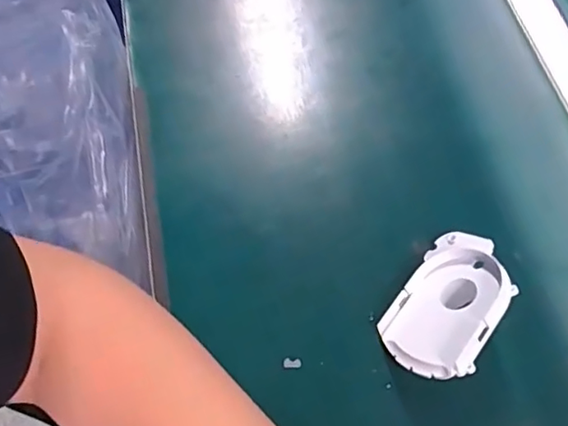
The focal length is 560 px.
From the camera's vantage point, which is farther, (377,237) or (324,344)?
(377,237)

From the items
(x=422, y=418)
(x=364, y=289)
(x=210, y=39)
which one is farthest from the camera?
(x=210, y=39)

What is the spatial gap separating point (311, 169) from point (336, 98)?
72 mm

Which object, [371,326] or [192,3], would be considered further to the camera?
[192,3]

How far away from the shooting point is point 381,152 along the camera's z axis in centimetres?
43.7

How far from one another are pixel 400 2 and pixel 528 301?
29.8cm

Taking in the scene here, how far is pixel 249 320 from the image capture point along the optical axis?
371 mm

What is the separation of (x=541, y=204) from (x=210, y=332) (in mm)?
255

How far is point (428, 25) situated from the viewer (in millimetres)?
506

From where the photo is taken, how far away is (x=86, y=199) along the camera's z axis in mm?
520

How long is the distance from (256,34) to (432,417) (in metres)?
0.331

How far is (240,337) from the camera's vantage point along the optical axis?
366mm

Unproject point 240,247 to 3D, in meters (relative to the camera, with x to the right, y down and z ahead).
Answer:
(-0.031, 0.025, 0.401)

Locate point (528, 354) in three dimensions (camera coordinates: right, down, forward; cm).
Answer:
(15.8, 9.1, 35.8)

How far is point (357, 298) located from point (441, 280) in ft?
0.188

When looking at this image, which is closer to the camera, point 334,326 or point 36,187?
point 334,326

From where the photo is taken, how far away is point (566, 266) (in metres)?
0.390

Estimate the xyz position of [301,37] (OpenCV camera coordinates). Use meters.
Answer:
(0.015, -0.151, 0.481)

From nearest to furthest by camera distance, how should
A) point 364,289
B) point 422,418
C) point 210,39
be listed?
point 422,418
point 364,289
point 210,39

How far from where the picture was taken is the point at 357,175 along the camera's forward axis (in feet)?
1.409

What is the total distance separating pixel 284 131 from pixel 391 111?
9.0cm

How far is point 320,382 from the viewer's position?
0.357 m

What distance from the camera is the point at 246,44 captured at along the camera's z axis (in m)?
0.475
